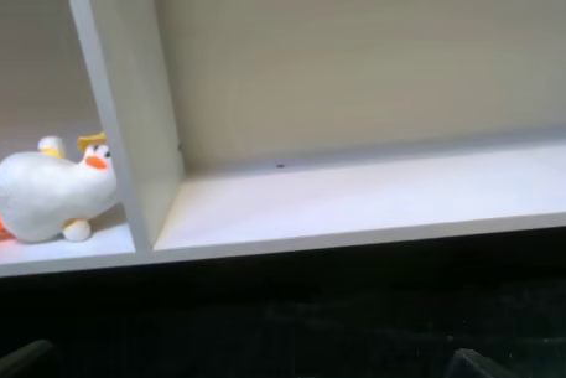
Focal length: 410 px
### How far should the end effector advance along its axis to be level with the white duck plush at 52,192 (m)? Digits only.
0.222

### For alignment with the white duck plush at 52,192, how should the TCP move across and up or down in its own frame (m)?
left: 0.165 and down: 0.056

